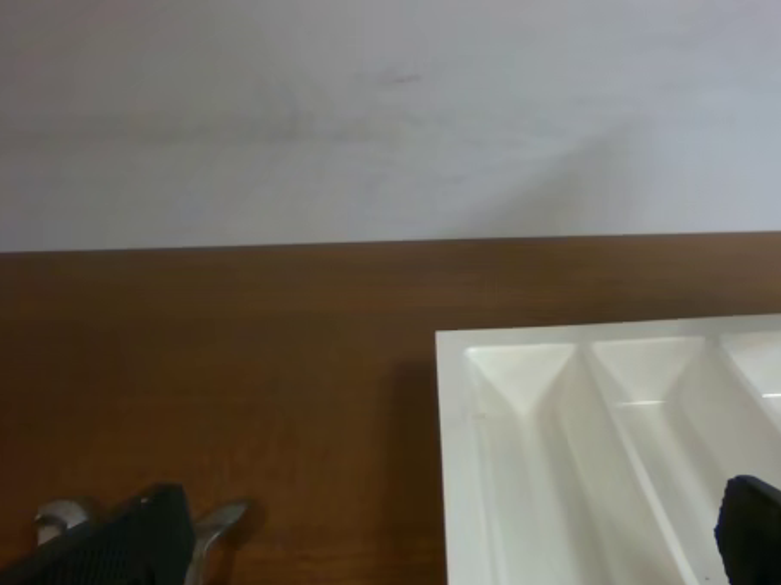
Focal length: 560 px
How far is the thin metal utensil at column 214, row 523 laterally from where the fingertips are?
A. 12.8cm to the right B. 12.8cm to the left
B. 12.8cm to the left
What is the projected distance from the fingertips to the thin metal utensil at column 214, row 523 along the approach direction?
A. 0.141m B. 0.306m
A. 0.141m
